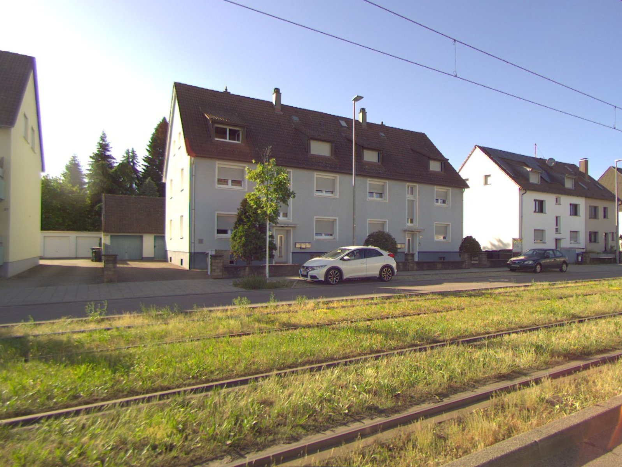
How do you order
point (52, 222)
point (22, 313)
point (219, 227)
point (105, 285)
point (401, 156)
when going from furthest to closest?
point (52, 222) → point (401, 156) → point (219, 227) → point (105, 285) → point (22, 313)

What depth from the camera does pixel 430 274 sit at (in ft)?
58.5

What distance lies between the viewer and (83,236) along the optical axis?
1653 inches

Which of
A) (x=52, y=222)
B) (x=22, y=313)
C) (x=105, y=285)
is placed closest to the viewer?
(x=22, y=313)

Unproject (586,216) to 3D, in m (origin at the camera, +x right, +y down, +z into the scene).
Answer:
(30.72, -1.79, 41.36)

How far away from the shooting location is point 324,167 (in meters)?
25.5

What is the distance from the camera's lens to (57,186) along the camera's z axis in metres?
43.1

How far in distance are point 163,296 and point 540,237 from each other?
38270 mm

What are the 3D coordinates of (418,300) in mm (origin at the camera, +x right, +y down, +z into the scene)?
(2492, 1488, 8753)

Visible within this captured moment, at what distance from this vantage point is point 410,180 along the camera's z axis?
96.7 feet

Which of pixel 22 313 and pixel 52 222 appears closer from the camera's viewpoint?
pixel 22 313

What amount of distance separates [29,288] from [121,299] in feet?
14.3

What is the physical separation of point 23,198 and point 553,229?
1743 inches

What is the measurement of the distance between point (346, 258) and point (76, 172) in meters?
63.0

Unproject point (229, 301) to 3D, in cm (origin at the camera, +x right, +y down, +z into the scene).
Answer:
(-208, 167, 991)

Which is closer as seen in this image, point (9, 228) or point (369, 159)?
point (9, 228)

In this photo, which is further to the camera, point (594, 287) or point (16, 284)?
point (16, 284)

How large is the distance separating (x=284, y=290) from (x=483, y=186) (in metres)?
33.2

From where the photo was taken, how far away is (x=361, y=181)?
27273 mm

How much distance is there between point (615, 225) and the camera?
53.0 m

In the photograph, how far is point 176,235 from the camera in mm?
24682

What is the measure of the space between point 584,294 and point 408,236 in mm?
19851

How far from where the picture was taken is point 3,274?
17817mm
